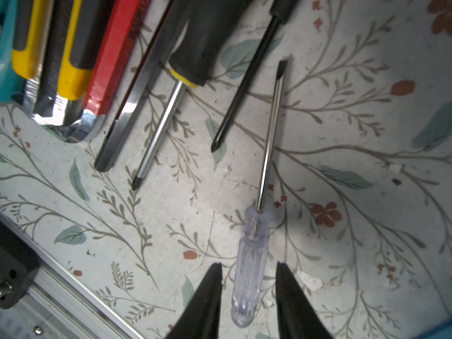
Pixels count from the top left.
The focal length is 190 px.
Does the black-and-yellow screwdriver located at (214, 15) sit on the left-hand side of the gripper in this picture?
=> Yes
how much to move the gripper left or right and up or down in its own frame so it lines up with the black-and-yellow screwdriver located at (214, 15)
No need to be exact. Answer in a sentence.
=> In the gripper frame, pointing the fingers straight at the black-and-yellow screwdriver located at (214, 15) calls for a shift of 1 centimeter to the left and 10 centimeters up.
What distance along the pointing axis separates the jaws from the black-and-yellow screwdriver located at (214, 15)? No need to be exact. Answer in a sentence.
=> Along where the gripper points, the separation between its tips and the black-and-yellow screwdriver located at (214, 15) is 3 centimeters.
